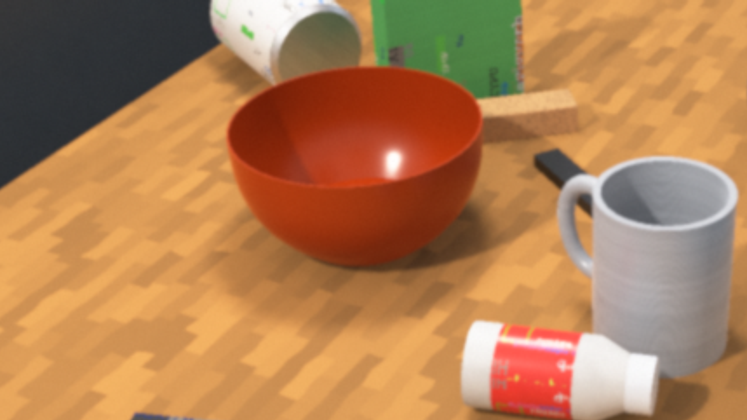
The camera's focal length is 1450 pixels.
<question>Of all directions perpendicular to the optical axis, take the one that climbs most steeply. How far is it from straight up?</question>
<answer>about 31 degrees</answer>
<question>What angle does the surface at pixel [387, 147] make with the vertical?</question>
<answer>about 33 degrees</answer>
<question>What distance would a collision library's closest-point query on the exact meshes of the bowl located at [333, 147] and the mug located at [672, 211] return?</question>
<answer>about 63 mm</answer>
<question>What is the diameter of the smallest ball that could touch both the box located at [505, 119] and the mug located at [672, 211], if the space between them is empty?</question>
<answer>about 182 mm</answer>
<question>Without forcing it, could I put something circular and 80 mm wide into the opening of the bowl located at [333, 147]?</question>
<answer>yes</answer>
